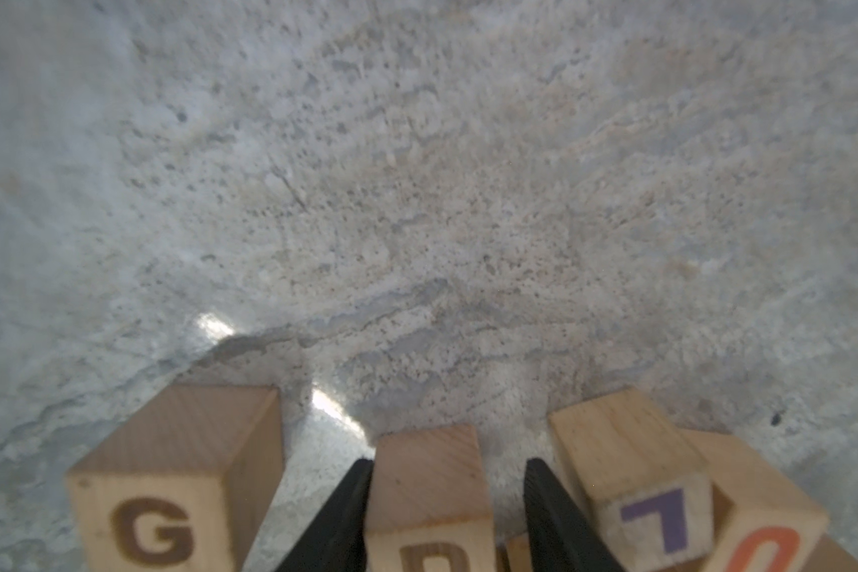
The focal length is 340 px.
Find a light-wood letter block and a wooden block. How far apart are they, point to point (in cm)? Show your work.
Light-wood letter block: at (640, 470), depth ≈ 8.0 cm
Wooden block: at (429, 520), depth ≈ 7.5 cm
Offset across the image ≈ 5.1 cm
Depth offset = 8.0 - 7.5 = 0.5 cm
Total distance = √(offset across the image² + depth offset²) = √(5.1² + 0.5²) = 5.1 cm
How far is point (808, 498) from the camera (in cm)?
9.1
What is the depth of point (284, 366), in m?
0.09
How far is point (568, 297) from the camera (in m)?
0.10
